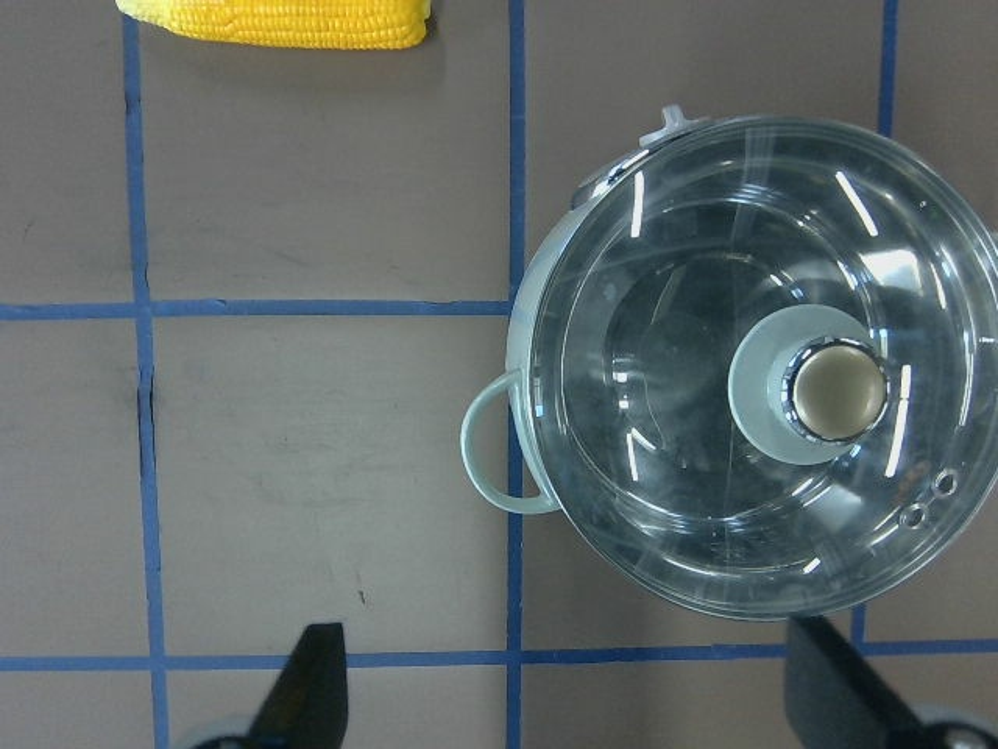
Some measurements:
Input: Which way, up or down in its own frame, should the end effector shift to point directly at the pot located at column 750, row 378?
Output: The gripper should go up.
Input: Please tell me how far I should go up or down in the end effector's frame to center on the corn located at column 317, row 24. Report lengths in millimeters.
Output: It's 232 millimeters up.
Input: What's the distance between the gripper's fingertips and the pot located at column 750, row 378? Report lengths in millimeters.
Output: About 180 millimeters straight-line.
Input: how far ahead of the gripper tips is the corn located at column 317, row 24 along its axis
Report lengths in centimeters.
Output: About 28 centimeters along the axis.
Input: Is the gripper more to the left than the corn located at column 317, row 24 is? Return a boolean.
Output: False
